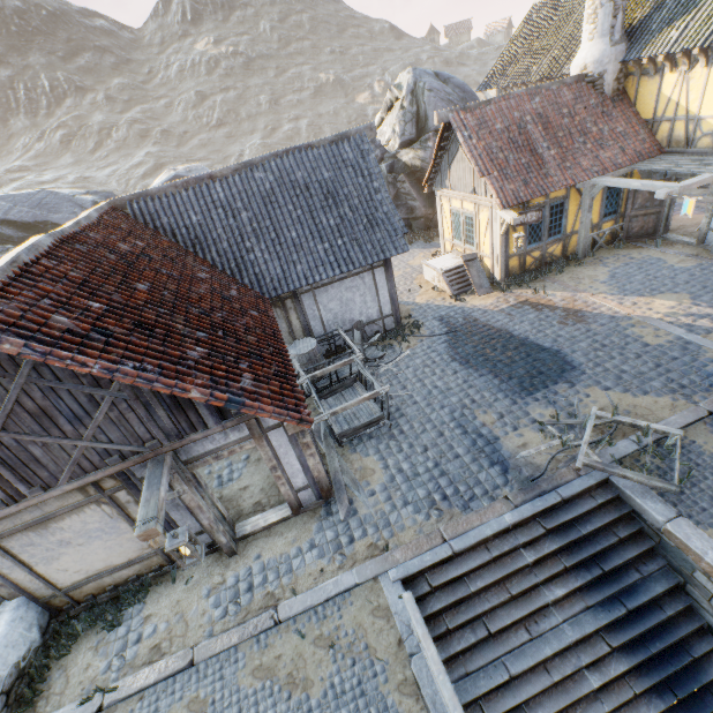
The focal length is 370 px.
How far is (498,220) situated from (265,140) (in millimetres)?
52706

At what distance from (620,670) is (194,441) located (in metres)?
7.61

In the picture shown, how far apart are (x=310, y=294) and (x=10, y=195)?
69.2 ft

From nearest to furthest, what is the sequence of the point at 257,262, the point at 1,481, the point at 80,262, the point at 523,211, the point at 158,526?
the point at 158,526, the point at 1,481, the point at 80,262, the point at 257,262, the point at 523,211

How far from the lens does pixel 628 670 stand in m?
6.07

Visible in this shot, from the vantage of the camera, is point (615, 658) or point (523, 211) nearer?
point (615, 658)

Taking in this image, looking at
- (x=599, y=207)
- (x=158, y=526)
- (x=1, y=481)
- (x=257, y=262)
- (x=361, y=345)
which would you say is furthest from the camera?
(x=599, y=207)

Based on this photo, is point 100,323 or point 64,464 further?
point 64,464

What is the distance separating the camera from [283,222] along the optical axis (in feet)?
33.7

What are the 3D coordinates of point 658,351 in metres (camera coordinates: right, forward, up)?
(7.57, 9.38, 0.14)

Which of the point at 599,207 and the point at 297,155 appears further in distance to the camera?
the point at 599,207

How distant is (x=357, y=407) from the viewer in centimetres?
989

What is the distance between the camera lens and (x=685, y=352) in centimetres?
914

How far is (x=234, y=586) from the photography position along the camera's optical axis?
683cm

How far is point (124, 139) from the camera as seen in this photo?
184ft

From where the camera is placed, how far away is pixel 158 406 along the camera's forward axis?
528 cm

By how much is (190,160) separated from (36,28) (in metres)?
55.1

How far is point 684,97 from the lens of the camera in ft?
38.7

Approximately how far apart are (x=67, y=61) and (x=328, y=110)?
5349cm

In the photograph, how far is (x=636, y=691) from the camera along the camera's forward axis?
5.86 metres

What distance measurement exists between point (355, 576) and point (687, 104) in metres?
16.7

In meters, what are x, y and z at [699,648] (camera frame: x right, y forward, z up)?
(5.53, 6.10, -4.72)

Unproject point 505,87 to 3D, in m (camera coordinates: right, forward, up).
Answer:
(7.13, 17.60, 12.91)
